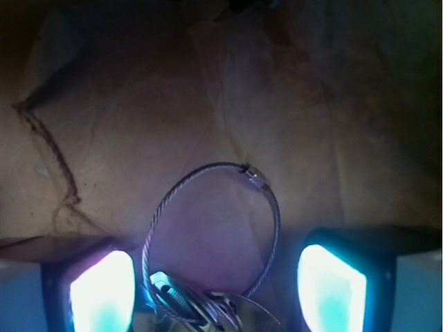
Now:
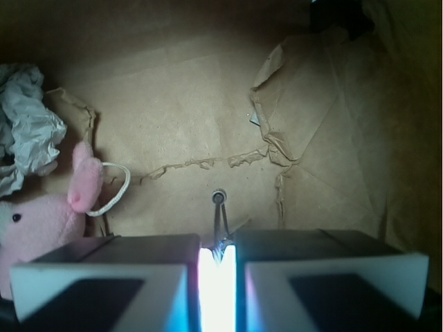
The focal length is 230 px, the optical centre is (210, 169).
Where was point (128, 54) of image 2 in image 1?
out of view
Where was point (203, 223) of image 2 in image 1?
out of view
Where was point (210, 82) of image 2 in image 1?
out of view
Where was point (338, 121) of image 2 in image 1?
[214, 163]
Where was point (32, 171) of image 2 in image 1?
out of view
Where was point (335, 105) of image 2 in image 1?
[208, 134]
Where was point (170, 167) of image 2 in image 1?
out of view
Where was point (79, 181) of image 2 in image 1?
out of view
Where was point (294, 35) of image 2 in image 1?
[129, 2]
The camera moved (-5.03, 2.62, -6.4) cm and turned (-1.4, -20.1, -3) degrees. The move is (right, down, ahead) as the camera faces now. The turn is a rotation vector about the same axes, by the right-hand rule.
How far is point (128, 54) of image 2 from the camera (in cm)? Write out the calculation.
Same point in image 1: out of view, so can't triangulate
Depth ≈ 13.3 cm
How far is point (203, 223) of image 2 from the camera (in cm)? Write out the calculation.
Same point in image 1: out of view, so can't triangulate
Depth ≈ 13.4 cm
